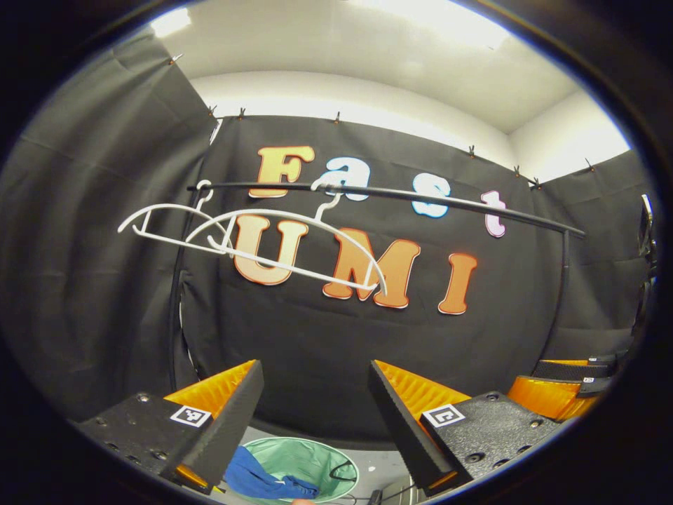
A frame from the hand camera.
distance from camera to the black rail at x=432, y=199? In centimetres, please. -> approximately 37.3cm
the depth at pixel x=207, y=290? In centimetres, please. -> approximately 90.7cm
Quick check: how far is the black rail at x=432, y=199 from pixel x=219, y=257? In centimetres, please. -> approximately 93.4cm
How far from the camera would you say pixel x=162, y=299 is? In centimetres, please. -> approximately 74.6cm
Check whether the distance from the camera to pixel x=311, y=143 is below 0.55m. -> no
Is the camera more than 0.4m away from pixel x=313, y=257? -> yes
